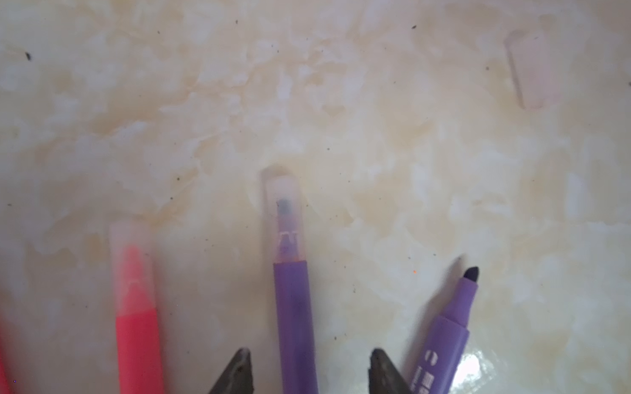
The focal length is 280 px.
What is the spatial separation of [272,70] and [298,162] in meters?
0.049

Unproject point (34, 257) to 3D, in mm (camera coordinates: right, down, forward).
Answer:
(-125, 25, 123)

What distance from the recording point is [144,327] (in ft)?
0.378

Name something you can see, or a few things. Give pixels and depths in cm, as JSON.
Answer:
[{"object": "bare purple pen", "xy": [447, 346], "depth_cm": 12.1}, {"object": "capped purple pen", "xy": [294, 323], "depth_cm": 11.9}, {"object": "marbled beige tabletop", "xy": [309, 81], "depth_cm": 15.1}]

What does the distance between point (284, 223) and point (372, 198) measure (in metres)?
0.045

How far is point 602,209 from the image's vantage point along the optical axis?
0.154 m

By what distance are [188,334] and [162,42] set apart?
137mm

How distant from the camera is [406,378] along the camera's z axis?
5.07 inches

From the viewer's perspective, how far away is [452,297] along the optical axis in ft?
0.451

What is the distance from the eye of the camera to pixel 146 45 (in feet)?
0.480

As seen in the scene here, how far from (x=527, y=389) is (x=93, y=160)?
22.8 cm

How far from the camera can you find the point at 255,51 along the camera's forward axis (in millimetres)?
152

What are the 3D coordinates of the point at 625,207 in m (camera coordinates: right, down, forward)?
(0.165, 0.006, 0.156)

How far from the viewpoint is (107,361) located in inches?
4.68

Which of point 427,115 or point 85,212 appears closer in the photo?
point 85,212

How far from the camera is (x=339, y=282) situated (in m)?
0.134

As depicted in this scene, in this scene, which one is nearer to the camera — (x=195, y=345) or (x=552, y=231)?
(x=195, y=345)
